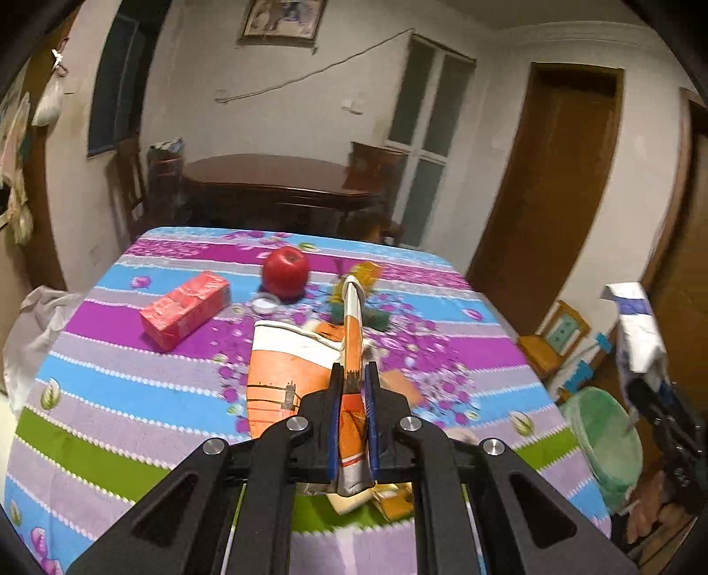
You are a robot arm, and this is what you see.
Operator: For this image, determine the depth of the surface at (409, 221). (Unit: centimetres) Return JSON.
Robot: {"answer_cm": 249.9}
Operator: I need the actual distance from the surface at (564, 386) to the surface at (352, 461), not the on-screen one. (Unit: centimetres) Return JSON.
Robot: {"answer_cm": 165.6}
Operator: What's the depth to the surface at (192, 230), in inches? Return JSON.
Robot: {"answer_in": 21.2}
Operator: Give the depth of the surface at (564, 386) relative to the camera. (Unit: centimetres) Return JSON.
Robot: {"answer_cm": 115.0}
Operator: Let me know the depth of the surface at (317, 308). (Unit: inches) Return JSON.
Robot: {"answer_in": 16.2}
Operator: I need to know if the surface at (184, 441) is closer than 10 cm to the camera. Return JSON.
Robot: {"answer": false}
